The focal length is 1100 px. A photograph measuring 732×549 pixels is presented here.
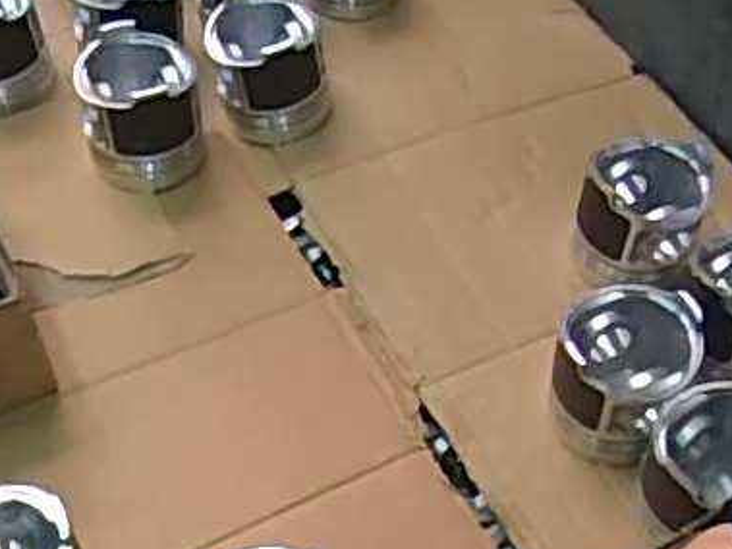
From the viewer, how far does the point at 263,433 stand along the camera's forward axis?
691 millimetres

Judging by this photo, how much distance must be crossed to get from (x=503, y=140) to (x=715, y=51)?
7.16 inches

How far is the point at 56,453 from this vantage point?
0.668 m

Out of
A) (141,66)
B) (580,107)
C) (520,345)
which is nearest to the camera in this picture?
(520,345)

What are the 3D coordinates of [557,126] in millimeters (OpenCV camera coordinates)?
(158, -122, 900)

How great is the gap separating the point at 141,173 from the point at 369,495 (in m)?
0.310

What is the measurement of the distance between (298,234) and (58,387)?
8.32 inches

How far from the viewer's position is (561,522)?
64.9 cm

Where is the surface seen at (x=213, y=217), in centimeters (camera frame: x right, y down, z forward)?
(-11.2, -4.2, 82.1)

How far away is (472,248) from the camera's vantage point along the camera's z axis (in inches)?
31.76

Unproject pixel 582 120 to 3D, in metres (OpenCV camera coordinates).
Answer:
(0.181, -0.129, 0.912)

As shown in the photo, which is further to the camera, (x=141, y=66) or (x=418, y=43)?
(x=418, y=43)

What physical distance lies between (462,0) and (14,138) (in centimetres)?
41.7

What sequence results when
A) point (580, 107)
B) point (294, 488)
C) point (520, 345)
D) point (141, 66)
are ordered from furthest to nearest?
point (580, 107)
point (141, 66)
point (520, 345)
point (294, 488)

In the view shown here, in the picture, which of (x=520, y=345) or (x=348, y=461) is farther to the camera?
(x=520, y=345)

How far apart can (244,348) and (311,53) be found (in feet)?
0.771

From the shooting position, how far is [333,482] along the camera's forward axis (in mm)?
662

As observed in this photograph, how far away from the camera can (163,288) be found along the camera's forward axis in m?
0.766

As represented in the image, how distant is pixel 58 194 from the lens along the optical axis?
2.631ft

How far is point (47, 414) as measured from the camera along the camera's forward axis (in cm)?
69.9

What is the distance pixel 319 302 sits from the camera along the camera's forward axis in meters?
0.770

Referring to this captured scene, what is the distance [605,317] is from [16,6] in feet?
1.649

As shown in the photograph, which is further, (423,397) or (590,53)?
(590,53)
